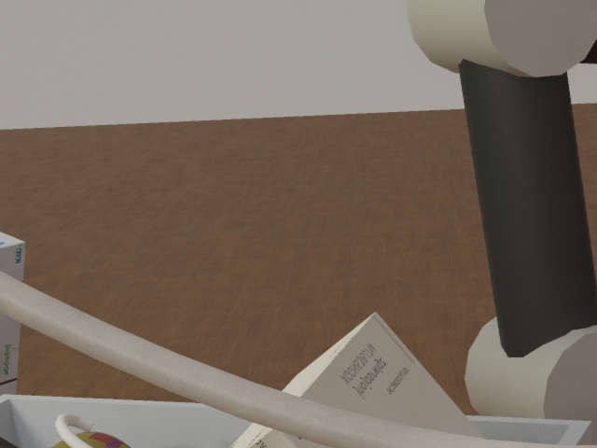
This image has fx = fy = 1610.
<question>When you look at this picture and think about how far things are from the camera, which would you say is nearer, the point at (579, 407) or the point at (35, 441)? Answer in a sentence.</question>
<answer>When the point at (579, 407) and the point at (35, 441) are compared by distance to the camera, the closer is the point at (35, 441).</answer>
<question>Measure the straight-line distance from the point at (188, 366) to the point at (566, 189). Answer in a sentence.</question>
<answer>The direct distance between the point at (188, 366) and the point at (566, 189) works out to 0.84 m.</answer>
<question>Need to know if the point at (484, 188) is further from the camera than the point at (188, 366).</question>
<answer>Yep</answer>
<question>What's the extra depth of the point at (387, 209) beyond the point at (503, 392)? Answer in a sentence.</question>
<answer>The additional distance from the camera to the point at (387, 209), beyond the point at (503, 392), is 1.81 m.</answer>
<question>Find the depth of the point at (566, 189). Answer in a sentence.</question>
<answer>Measured from the camera, the point at (566, 189) is 1.25 m away.</answer>
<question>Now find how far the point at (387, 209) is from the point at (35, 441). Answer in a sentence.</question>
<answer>The distance separating the point at (35, 441) and the point at (387, 209) is roughly 2.06 m.</answer>
